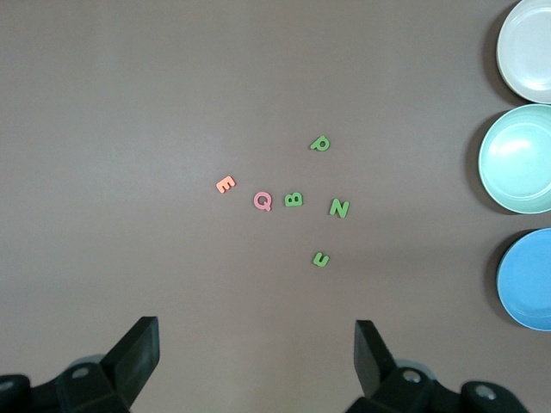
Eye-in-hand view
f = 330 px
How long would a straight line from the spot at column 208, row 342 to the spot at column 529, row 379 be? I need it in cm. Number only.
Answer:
64.3
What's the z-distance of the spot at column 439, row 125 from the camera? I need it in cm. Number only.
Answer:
62.1
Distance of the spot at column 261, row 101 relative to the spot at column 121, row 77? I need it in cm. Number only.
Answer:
26.2
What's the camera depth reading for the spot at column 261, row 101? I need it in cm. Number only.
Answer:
61.7
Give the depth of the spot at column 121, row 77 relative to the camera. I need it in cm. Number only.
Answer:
61.3
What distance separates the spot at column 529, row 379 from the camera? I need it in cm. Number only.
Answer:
66.1
